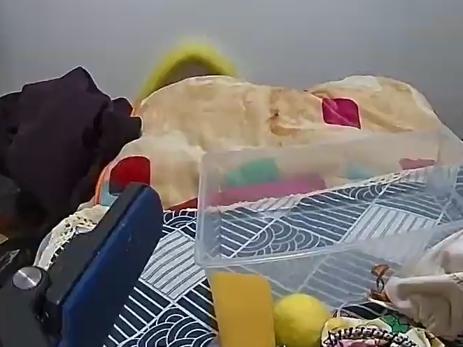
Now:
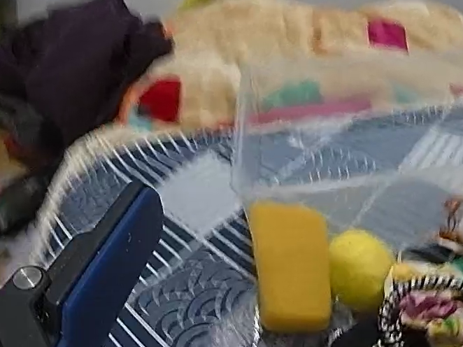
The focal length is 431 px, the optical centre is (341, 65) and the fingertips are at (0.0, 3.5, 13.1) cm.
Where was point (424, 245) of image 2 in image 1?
[360, 304]
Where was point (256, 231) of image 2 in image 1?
[216, 293]
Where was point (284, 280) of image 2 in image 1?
[238, 330]
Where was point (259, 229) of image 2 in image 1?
[219, 291]
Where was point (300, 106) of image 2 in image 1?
[258, 183]
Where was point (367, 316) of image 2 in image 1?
out of view
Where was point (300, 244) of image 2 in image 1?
[251, 302]
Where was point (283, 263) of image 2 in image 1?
[237, 317]
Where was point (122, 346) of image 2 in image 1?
out of view
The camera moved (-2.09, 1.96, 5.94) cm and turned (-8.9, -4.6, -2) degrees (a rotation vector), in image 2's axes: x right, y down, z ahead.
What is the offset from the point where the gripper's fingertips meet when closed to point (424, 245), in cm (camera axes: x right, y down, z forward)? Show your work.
In image 1: (360, 304)
Lens distortion: too large to triangulate
Depth by eye ≈ 27.0 cm
Right of the camera ≈ 5.6 cm
Down from the camera ≈ 12.3 cm
Offset = (right, down, depth) - fingertips = (5.6, 12.3, 27.0) - (0.0, 3.5, 13.1) = (5.6, 8.8, 13.9) cm
Between the fingers? no
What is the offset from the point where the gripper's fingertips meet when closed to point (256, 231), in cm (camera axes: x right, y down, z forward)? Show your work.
In image 1: (216, 293)
Lens distortion: too large to triangulate
Depth by eye ≈ 19.7 cm
Right of the camera ≈ -4.2 cm
Down from the camera ≈ 8.2 cm
Offset = (right, down, depth) - fingertips = (-4.2, 8.2, 19.7) - (0.0, 3.5, 13.1) = (-4.2, 4.7, 6.6) cm
Between the fingers? no
